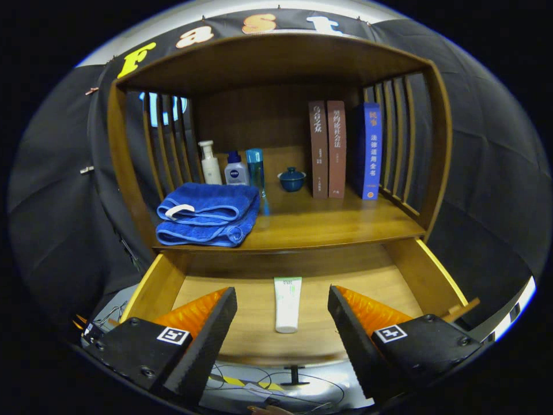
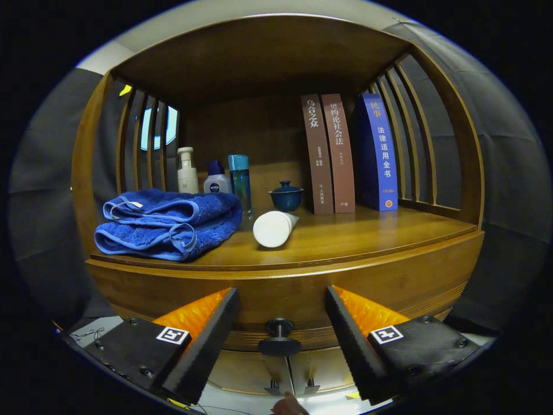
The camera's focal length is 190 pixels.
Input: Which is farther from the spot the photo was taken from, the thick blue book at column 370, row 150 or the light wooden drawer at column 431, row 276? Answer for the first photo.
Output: the thick blue book
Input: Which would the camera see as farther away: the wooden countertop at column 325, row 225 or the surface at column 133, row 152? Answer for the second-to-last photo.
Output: the surface at column 133, row 152
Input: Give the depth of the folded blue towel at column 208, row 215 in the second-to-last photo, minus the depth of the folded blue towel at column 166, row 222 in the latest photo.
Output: 137 mm
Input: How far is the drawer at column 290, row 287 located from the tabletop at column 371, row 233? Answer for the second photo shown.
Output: 124 mm
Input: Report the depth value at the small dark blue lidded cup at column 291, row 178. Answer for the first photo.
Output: 465 mm
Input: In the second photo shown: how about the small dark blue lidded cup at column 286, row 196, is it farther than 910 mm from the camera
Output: no
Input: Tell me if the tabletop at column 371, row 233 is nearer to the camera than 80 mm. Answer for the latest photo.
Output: no
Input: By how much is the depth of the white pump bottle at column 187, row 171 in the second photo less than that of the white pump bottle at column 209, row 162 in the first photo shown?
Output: 85 mm
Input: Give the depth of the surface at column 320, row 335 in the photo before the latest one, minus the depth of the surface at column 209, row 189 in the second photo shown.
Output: -154 mm
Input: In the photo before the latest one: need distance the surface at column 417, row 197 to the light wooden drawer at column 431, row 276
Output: 709 mm
